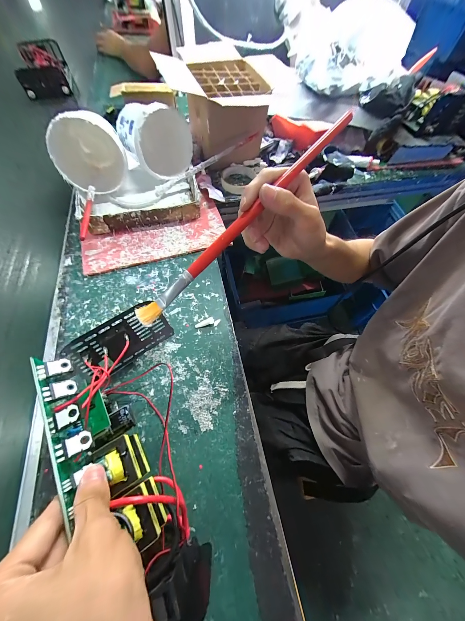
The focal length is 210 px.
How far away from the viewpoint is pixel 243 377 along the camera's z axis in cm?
32.1

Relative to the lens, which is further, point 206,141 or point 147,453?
point 206,141

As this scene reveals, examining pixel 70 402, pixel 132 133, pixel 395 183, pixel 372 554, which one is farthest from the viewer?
pixel 372 554

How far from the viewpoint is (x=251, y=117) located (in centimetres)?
42.5

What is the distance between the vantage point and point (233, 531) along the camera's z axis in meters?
0.242

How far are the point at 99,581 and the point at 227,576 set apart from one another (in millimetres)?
202

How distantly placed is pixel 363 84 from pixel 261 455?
2.723 ft

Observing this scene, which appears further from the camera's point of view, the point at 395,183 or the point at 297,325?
the point at 297,325

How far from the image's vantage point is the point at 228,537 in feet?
0.785

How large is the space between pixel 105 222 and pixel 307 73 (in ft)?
2.055

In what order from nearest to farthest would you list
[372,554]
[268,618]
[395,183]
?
[268,618] → [395,183] → [372,554]

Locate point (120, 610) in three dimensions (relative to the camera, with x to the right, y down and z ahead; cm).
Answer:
(-5.0, 13.3, 9.5)

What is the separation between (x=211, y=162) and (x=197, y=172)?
0.039 metres

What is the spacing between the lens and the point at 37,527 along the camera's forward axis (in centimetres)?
12.7

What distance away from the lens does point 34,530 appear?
0.410 ft

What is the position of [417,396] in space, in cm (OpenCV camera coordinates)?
(22.1, 10.3, 25.6)

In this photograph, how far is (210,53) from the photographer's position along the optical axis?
0.526 meters

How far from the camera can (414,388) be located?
0.257 meters

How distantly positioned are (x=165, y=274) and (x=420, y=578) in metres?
1.359

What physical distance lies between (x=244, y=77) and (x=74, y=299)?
58.5 cm

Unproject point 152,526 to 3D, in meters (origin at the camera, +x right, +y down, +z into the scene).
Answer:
(-0.066, 0.178, 0.176)

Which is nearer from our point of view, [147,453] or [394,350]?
[147,453]

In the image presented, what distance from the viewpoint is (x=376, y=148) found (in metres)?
0.572
